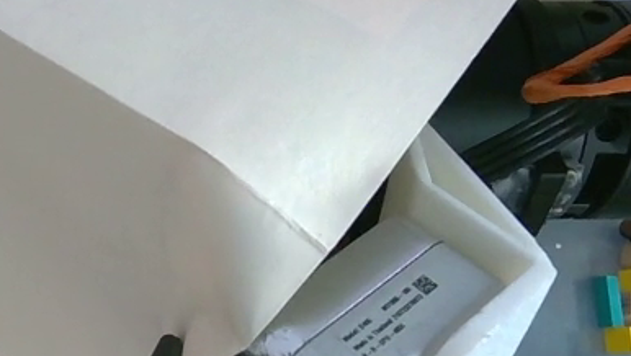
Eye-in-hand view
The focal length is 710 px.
(1) As seen in the photo, which lies farther from the camera: point (605, 347) or point (370, 162)?
Solution: Ranking point (605, 347) and point (370, 162) by depth, the farther comes out as point (605, 347).
(2) distance camera point (322, 201)
Solution: Point (322, 201) has a depth from the camera of 0.112 m.
(3) As seen in the photo, which lies farther from the camera: point (298, 314) or point (592, 141)?
Solution: Between point (298, 314) and point (592, 141), the object deeper in the scene is point (592, 141).
(4) What's the depth of point (453, 347) in this frame?
Solution: The image puts point (453, 347) at a depth of 0.113 m.
(5) How distant is point (605, 347) from point (370, 162)?
Solution: Point (370, 162) and point (605, 347) are 0.701 m apart.
(6) What is the Euclidean distance between point (592, 141) and point (322, 201)?
Solution: Taking depth into account, point (592, 141) and point (322, 201) are 0.098 m apart.
